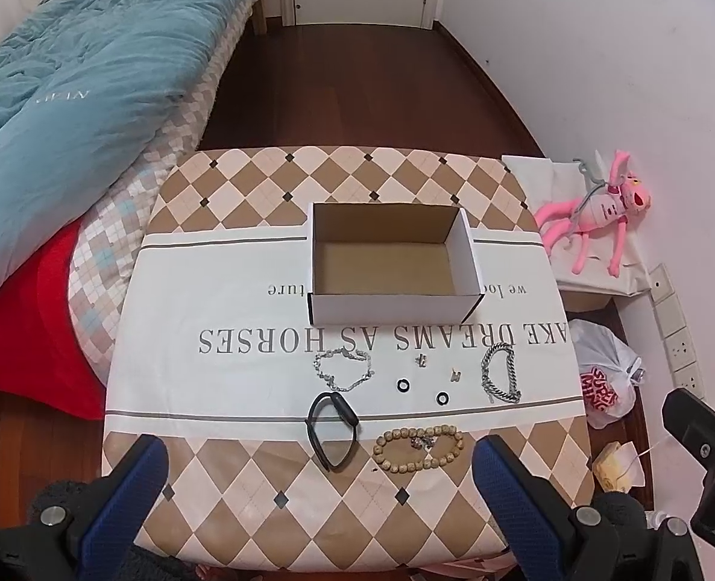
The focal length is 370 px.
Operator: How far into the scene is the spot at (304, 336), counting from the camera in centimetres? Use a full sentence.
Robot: The distance from the camera to the spot at (304, 336) is 40.2 cm.
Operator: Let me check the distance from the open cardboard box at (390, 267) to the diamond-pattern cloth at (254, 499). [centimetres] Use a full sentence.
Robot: Measured in 3D, the distance from the open cardboard box at (390, 267) to the diamond-pattern cloth at (254, 499) is 30.6 cm.
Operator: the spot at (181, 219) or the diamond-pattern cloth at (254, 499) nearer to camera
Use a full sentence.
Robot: In this photo, of the spot at (181, 219) and the diamond-pattern cloth at (254, 499), the one closer to the camera is the diamond-pattern cloth at (254, 499).
